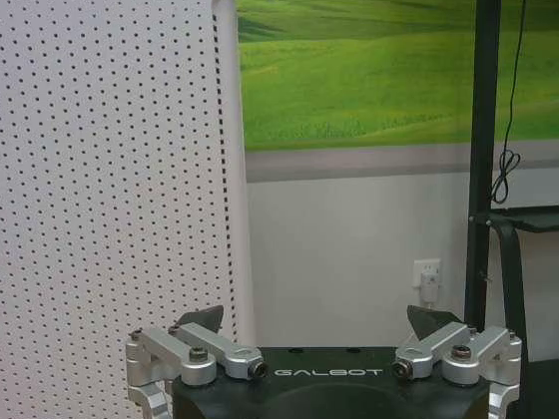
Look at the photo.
### Given 30 centimetres, is point <82, 67> nearer the camera than that? Write 1 for yes and 0 for no.
0

### Where along the depth axis is point <102, 157>, counting from the camera?
55.5 centimetres

### Give an estimate of the distance between point <102, 157> and point <186, 90>.
14.9 centimetres

### Which of point <413, 124> or point <541, 225> is the shorter distance from the camera?
point <541, 225>

### Of point <186, 90> and point <338, 321>, which lies nearer to the camera?
point <186, 90>

